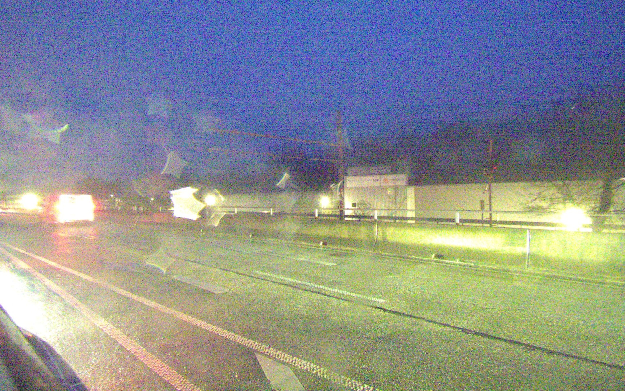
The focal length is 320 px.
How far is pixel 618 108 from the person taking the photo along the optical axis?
22562 mm

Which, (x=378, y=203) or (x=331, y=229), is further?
(x=378, y=203)

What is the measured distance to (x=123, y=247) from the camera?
10476 mm

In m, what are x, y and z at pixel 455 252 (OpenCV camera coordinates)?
(3.39, 1.29, 7.44)

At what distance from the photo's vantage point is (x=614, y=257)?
5739mm

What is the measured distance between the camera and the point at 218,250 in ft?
32.7

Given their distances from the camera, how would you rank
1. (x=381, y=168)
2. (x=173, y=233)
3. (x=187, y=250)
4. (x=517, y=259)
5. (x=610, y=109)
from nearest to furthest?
(x=517, y=259), (x=187, y=250), (x=173, y=233), (x=610, y=109), (x=381, y=168)

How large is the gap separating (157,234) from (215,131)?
25.0ft

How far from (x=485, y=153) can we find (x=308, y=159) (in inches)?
583

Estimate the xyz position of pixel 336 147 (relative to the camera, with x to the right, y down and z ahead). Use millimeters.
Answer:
(2703, -4263, 30289)

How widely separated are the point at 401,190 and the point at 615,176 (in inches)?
1109

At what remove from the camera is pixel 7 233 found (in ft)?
54.4

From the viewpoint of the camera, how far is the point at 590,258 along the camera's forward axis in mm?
5917

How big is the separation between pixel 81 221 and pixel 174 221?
6.56 metres

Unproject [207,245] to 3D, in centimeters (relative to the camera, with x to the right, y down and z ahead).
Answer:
(-331, 164, 1069)

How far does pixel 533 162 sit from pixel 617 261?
74.0 ft

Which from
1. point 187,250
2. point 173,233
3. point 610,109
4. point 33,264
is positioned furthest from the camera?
point 610,109

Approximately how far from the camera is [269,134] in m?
23.5

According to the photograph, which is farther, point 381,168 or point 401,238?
point 381,168

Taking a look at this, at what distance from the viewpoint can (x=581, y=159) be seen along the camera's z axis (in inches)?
881

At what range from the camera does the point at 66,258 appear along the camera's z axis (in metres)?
8.65

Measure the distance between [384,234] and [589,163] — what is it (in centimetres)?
2183

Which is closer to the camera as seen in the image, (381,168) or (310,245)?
(310,245)
